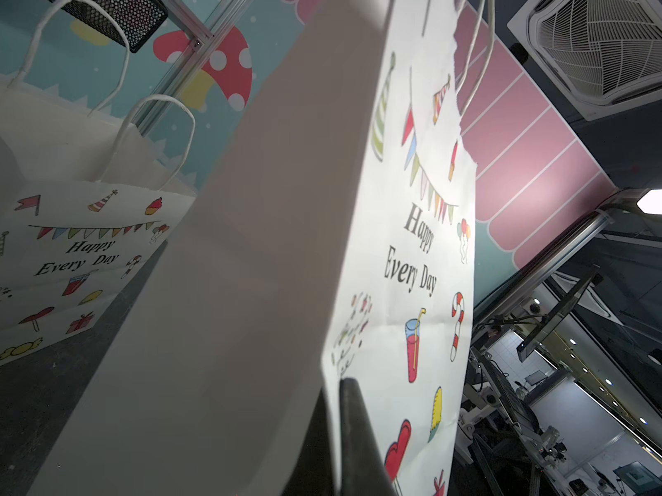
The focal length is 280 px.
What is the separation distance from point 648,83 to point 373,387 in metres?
2.50

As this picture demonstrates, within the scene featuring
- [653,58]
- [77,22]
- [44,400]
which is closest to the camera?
[44,400]

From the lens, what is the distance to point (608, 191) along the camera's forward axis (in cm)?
70.2

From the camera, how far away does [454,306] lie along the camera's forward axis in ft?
0.78

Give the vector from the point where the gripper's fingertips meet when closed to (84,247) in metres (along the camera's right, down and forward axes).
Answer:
(-0.265, -0.049, 0.204)

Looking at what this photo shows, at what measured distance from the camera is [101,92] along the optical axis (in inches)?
24.38

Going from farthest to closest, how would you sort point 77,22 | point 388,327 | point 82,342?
point 77,22, point 82,342, point 388,327

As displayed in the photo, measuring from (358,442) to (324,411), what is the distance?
1.1 centimetres

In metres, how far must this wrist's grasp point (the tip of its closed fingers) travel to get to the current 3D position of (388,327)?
0.06

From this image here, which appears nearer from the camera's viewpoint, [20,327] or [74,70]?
[20,327]

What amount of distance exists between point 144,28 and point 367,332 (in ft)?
1.77

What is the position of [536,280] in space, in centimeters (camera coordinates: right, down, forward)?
(53.9, 8.0, 72.3)

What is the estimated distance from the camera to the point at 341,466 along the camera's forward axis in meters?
0.06

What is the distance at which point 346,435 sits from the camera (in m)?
0.07

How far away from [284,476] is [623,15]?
94.27 inches

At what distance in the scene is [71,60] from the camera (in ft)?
1.75

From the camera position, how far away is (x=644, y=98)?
5.361 feet

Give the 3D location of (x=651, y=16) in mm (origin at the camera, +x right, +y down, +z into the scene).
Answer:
(1599, -1083, 1333)

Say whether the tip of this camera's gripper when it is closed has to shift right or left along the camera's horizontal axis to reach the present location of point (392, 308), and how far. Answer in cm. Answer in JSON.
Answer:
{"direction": "right", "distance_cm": 3.1}

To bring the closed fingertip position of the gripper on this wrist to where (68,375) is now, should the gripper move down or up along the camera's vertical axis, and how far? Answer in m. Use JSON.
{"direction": "down", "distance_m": 0.111}

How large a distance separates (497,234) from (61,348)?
0.91 metres

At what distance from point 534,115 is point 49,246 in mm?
934

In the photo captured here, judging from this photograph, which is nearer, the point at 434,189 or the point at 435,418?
the point at 434,189

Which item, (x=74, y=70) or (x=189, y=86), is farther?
(x=189, y=86)

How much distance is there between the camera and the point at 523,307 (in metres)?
0.74

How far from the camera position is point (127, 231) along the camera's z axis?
1.103 feet

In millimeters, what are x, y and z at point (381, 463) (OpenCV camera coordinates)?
(12, 47, 65)
